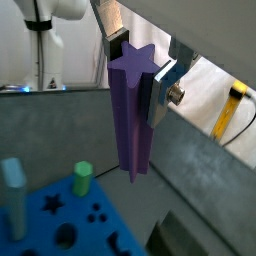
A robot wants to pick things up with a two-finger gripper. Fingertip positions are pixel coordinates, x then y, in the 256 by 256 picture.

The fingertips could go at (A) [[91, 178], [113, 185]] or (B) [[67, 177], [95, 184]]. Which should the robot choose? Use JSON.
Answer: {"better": "B", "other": "finger_hits_object"}

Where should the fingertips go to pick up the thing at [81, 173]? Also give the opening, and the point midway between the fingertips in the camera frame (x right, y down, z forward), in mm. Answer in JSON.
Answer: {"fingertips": [[69, 178], [93, 183]], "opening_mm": 59, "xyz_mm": [-105, 95, 381]}

